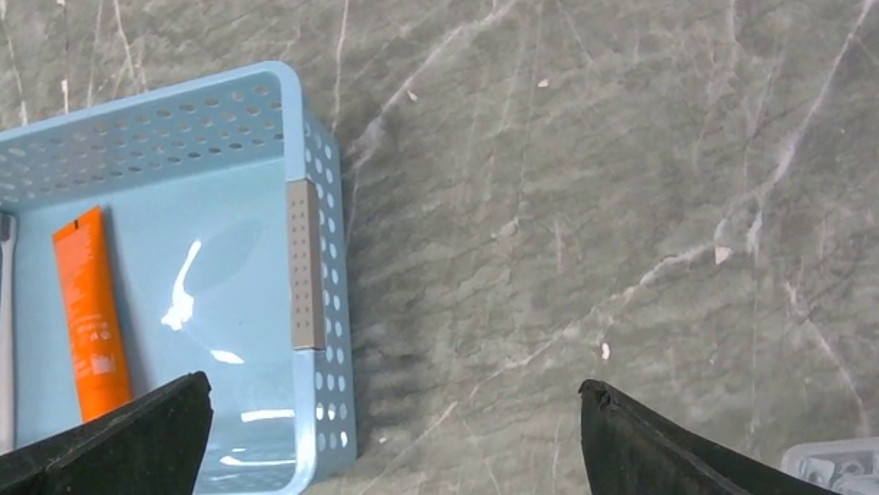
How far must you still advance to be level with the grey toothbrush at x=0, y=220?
0.249 m
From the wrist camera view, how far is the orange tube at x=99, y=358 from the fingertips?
0.298 m
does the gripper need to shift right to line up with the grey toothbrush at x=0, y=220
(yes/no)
no
